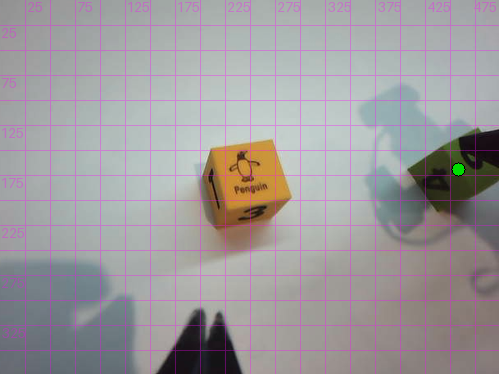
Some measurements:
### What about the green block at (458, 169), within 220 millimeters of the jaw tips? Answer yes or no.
no

